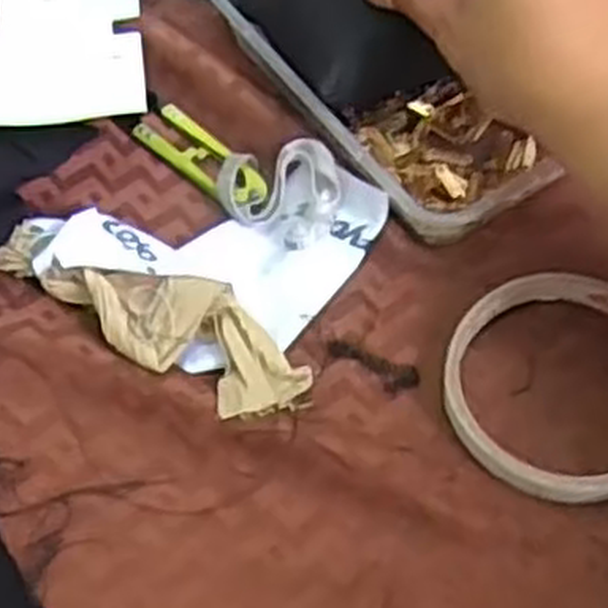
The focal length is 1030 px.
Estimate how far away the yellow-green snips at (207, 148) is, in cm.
42.9
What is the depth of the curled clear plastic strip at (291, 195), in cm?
41.1
